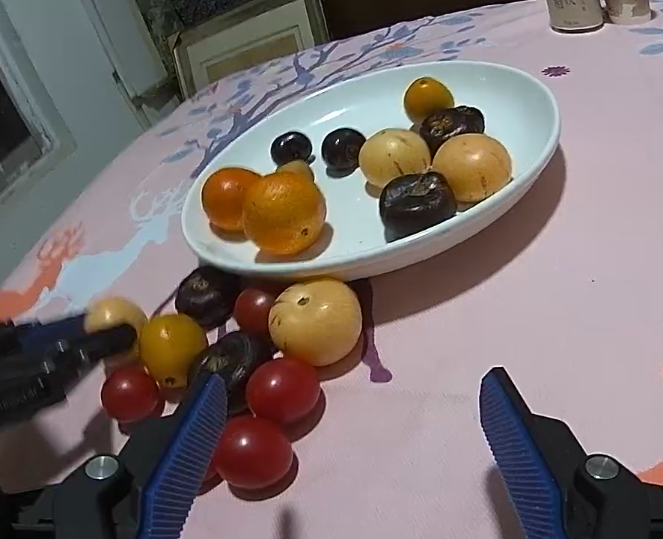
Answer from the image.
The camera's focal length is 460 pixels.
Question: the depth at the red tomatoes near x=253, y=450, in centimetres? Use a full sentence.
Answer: The range from the camera to the red tomatoes near x=253, y=450 is 16 cm.

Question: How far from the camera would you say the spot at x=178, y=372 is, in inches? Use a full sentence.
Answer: In camera coordinates, the spot at x=178, y=372 has a depth of 8 in.

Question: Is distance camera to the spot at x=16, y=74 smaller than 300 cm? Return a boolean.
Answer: True

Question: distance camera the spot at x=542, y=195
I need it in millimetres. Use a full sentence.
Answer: The spot at x=542, y=195 has a depth from the camera of 237 mm.

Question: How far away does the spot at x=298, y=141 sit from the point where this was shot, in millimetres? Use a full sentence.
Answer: The depth of the spot at x=298, y=141 is 338 mm.

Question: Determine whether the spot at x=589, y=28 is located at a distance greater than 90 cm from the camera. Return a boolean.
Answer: False

